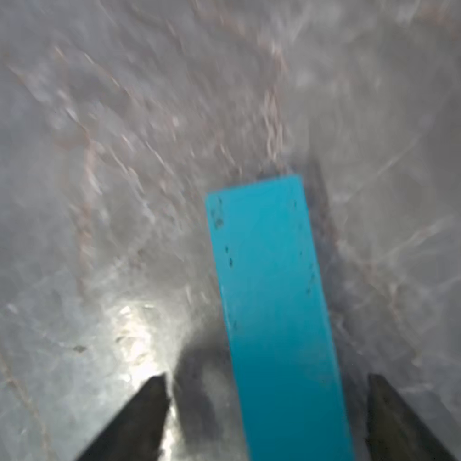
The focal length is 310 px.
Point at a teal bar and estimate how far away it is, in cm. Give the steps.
Pixel: (285, 369)
Opposite edges: (232, 356), (331, 338)
Apparent span = √((331 - 232)² + (356 - 338)²) = 101 px
Actual span ≈ 2.6 cm
Depth = focal length × actual span / apparent span = 310 × 2.6 / 101 = 8.0 cm
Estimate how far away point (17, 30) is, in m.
0.11
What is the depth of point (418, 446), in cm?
6.7
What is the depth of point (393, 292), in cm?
9.4
